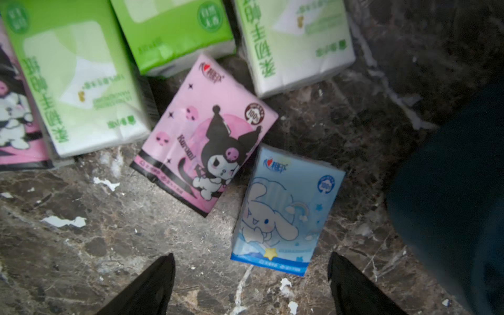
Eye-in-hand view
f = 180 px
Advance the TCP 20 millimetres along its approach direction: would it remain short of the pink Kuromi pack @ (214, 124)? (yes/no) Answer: Yes.
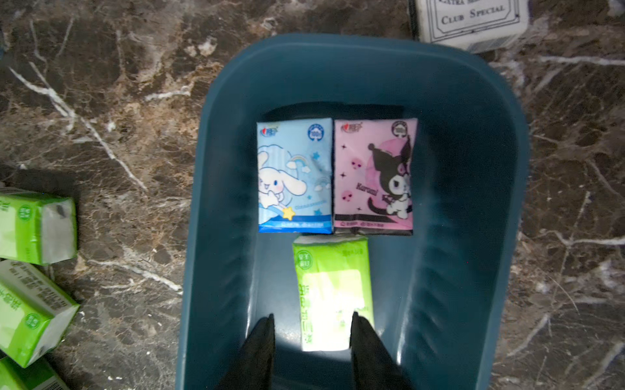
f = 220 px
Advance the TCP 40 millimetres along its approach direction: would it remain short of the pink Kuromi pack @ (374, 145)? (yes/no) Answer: Yes.
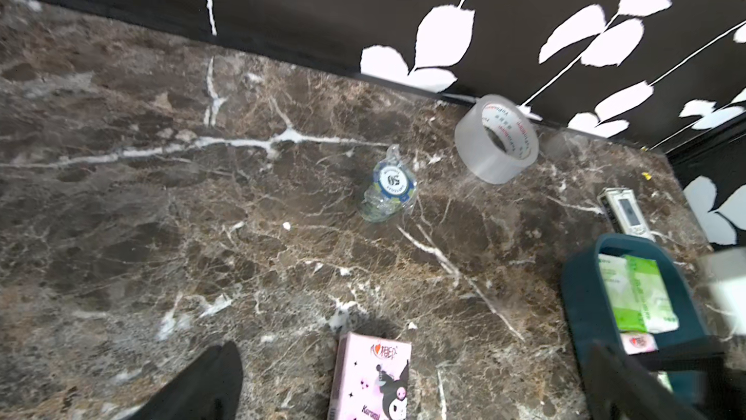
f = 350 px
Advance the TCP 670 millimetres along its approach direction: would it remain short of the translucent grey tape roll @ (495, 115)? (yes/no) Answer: No.
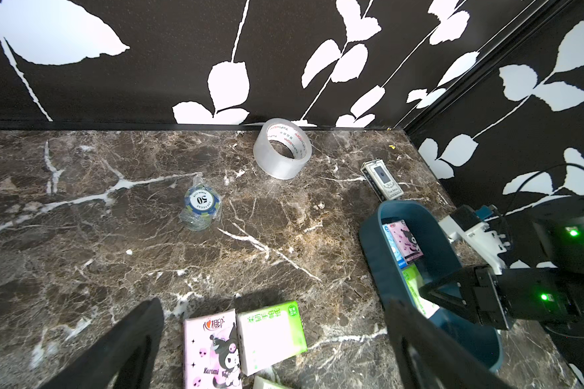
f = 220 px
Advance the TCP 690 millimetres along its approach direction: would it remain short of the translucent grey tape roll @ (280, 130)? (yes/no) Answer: No.
